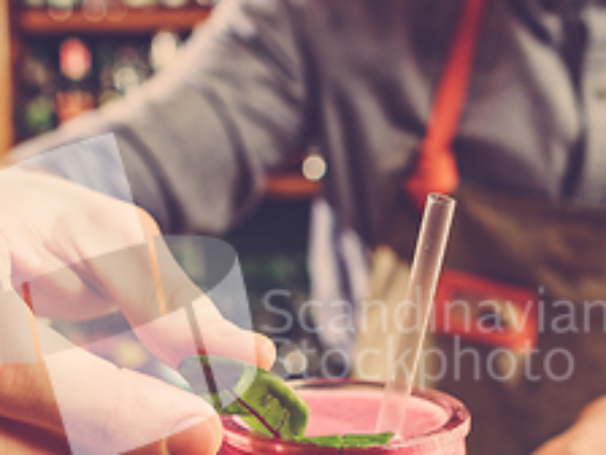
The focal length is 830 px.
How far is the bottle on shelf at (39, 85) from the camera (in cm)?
276.0
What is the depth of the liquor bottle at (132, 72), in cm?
283.8
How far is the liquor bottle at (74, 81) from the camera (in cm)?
274.7
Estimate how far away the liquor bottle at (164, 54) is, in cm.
269.3
